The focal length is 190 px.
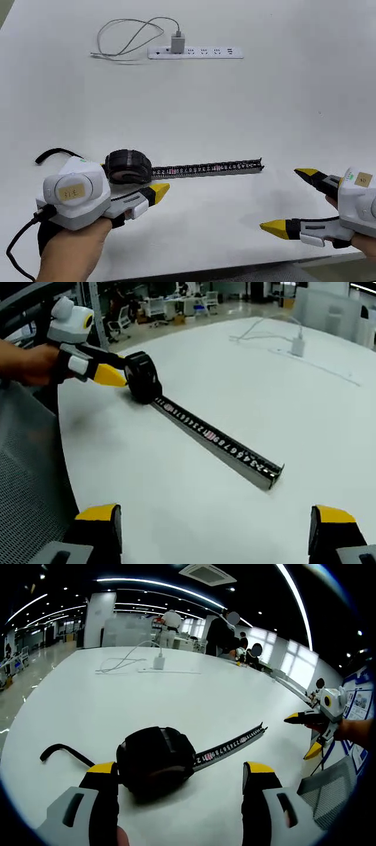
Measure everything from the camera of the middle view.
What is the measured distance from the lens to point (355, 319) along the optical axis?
60.2 cm

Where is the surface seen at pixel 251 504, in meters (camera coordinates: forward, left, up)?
(0.171, -0.062, -0.085)

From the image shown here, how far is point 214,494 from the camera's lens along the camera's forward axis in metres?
0.187

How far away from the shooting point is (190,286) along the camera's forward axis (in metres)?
4.596

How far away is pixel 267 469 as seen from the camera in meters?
0.184

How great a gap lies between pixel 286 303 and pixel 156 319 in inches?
149.96

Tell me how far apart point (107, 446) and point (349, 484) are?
33.0 cm

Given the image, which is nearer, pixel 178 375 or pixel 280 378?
pixel 280 378

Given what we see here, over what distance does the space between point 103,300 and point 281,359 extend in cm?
547.4

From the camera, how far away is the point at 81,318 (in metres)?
0.233

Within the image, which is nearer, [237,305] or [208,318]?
[208,318]

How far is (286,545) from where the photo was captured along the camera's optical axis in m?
0.130

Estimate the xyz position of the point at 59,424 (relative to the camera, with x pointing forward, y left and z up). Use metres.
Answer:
(0.330, 0.274, -0.006)

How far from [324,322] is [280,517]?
3.761ft

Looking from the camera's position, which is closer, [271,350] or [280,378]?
[280,378]

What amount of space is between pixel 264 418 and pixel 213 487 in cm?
13.6

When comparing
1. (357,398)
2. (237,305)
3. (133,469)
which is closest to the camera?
(133,469)

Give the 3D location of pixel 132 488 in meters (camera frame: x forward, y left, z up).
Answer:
(0.204, 0.066, -0.076)

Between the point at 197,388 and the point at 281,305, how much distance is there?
19.416ft

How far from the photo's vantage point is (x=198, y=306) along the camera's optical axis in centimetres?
405.2

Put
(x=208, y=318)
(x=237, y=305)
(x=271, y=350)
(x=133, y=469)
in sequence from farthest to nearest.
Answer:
1. (x=237, y=305)
2. (x=208, y=318)
3. (x=271, y=350)
4. (x=133, y=469)

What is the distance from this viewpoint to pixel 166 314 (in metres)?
3.971

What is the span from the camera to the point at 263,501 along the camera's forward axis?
0.560ft
